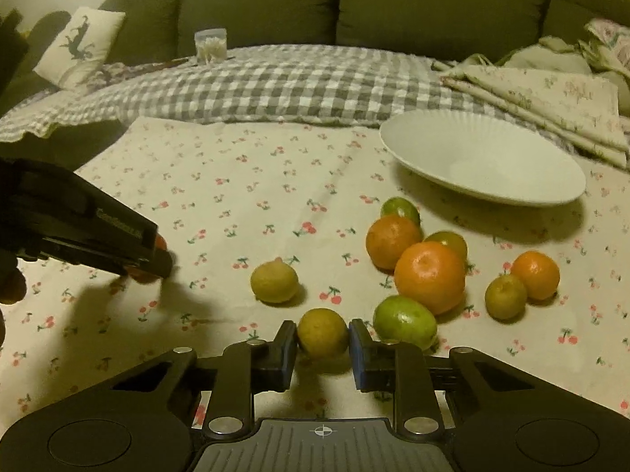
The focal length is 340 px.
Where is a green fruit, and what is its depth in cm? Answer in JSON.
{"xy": [402, 318], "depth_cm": 16.2}
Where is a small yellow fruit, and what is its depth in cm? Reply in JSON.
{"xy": [275, 280], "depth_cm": 19.2}
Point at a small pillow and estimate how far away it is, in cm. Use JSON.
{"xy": [76, 54], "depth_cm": 85.8}
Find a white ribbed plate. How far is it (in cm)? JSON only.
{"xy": [476, 155], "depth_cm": 34.2}
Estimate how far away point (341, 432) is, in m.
0.06
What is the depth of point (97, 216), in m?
0.11
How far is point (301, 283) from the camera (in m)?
0.21
